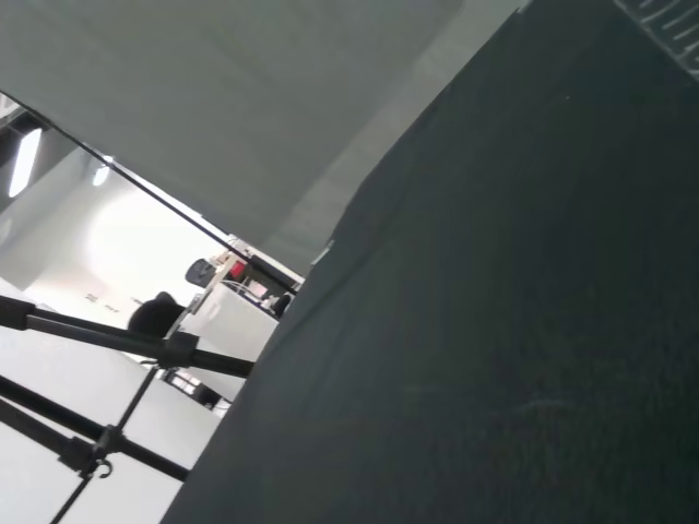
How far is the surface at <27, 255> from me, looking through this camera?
6.7 m

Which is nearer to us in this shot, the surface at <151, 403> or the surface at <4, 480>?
The surface at <4, 480>

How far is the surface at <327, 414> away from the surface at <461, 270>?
0.1 m

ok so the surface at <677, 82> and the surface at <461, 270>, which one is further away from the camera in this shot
The surface at <461, 270>

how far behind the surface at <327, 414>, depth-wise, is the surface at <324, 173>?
1.8 m

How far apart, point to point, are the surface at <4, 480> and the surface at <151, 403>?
0.6 m

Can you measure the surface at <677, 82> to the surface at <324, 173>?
1.9 m

